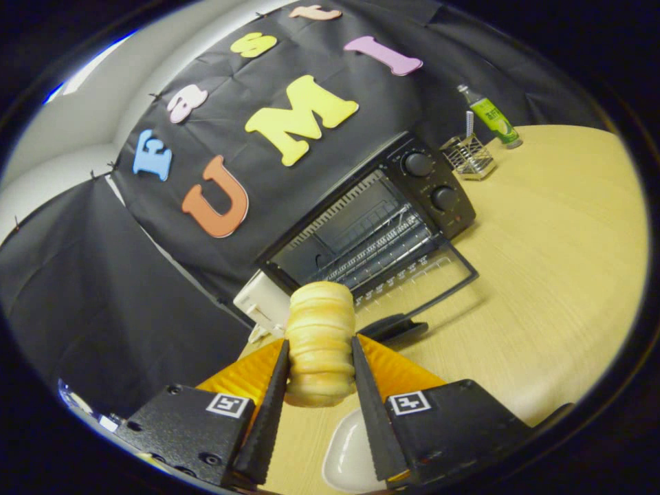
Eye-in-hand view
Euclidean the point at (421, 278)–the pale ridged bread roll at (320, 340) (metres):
0.223
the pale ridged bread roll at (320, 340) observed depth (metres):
0.123
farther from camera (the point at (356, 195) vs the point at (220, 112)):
point at (220, 112)
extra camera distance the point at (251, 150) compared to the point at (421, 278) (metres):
0.439
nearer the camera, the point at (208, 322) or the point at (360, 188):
point at (360, 188)
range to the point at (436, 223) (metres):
0.286
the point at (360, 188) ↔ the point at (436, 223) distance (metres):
0.118
